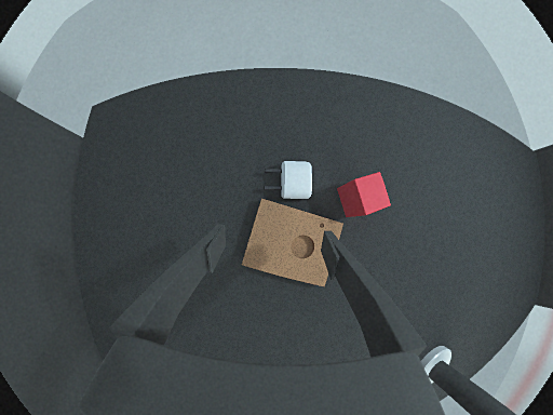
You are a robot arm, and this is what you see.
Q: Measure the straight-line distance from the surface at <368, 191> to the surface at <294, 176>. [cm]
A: 7.7
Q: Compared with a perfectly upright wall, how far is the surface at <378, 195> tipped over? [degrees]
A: 90
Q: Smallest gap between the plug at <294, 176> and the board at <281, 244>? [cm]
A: 0.7
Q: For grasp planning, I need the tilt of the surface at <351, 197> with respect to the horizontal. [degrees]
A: 90
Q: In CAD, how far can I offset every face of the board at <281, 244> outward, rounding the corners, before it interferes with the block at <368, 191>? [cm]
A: 1.2
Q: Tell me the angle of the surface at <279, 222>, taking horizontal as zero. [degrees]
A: 0
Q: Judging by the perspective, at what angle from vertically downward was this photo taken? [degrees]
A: 6
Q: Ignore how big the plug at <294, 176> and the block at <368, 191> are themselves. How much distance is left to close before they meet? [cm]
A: 3.6
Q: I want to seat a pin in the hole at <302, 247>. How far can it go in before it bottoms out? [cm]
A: 0.8
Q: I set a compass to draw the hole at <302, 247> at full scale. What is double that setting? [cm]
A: 2.5
